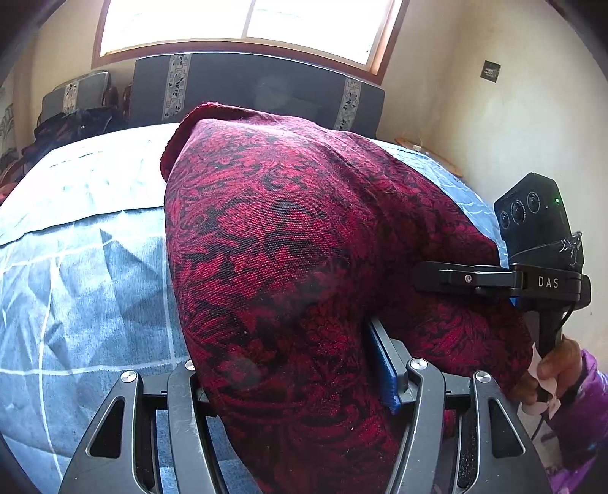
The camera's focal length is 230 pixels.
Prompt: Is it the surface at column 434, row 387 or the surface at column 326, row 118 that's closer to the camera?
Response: the surface at column 434, row 387

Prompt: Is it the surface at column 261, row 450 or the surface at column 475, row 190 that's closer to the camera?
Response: the surface at column 261, row 450

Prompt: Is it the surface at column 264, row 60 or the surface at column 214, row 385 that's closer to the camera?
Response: the surface at column 214, row 385

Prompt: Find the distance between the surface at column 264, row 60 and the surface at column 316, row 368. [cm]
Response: 141.8 centimetres

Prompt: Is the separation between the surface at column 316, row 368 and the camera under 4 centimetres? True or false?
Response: false

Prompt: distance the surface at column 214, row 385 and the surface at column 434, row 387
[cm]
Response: 7.7 centimetres

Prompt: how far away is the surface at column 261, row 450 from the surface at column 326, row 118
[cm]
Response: 151.0 centimetres

